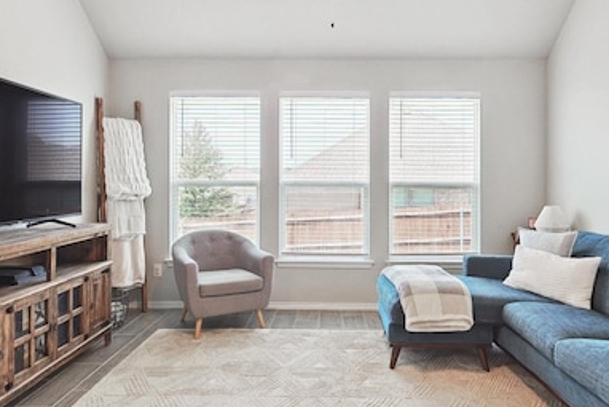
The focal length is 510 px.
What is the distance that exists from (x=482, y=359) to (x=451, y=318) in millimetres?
378

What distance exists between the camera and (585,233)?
12.4 feet

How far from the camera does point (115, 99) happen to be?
5097 mm

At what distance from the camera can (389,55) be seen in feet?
16.0

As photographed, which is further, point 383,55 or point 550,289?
point 383,55

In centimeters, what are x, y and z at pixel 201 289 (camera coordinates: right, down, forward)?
(-82, 68, 411)

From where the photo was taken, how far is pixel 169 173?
201 inches

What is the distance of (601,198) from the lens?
388 centimetres

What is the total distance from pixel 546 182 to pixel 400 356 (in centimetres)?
249

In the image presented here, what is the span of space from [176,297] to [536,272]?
334cm

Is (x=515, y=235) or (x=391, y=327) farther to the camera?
(x=515, y=235)

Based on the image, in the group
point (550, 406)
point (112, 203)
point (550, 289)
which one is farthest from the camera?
point (112, 203)

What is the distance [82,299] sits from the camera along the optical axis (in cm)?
358

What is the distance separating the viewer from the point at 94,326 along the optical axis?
376cm

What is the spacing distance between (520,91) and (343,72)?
5.78 feet

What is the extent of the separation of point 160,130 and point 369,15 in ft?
7.59

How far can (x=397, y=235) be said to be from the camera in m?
5.07

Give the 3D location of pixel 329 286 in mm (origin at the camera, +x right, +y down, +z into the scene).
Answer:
(249, 810, 5044)

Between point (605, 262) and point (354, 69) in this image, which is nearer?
point (605, 262)

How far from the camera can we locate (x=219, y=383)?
3243mm

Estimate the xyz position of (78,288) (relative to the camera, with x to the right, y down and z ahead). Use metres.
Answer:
(-1.54, 0.57, 3.55)

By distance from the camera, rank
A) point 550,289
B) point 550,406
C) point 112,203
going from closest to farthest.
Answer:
point 550,406
point 550,289
point 112,203

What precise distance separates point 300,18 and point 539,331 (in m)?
3.23
